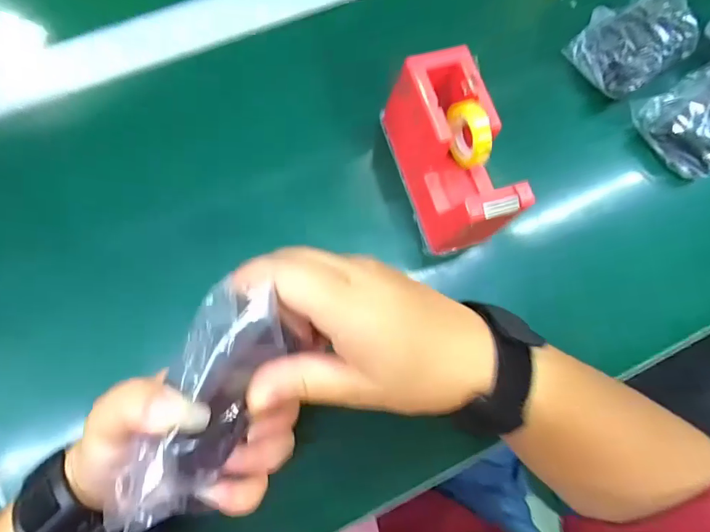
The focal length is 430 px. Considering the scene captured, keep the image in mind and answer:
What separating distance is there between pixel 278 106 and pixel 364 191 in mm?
118

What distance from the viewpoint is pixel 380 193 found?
372 millimetres

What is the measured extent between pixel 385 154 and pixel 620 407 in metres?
0.245

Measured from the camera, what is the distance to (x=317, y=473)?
1.175 ft

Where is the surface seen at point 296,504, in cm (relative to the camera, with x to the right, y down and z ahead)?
(-4.9, 19.5, 34.9)

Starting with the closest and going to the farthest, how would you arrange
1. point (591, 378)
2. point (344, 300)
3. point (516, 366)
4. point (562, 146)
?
point (344, 300)
point (516, 366)
point (591, 378)
point (562, 146)

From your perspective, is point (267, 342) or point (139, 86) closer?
point (267, 342)

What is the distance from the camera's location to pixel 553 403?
28.1 centimetres

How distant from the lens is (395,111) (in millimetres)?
343

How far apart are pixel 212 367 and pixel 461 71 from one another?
261mm

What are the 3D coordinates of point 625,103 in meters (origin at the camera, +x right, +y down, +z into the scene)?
(0.237, -0.145, 0.405)

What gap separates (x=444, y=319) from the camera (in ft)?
0.677

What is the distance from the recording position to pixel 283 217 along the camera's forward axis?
401 millimetres

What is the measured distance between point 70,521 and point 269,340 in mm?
139

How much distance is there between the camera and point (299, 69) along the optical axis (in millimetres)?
388

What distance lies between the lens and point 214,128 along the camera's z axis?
38.9cm

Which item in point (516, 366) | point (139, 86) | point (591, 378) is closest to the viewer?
point (516, 366)

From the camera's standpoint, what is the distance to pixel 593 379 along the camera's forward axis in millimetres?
270

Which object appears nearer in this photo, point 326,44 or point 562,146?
point 326,44

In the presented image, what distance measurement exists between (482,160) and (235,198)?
0.227m

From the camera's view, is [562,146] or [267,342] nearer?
[267,342]

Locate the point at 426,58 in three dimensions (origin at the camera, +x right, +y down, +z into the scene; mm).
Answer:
(48, -146, 305)

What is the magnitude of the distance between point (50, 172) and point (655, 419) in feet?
1.562
